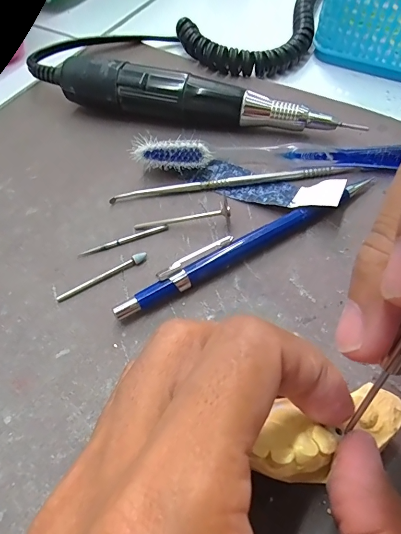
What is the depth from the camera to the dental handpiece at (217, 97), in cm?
20.3
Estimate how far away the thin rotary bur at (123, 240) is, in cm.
16.9
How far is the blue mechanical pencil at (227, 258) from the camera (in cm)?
16.1
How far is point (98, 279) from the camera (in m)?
0.157
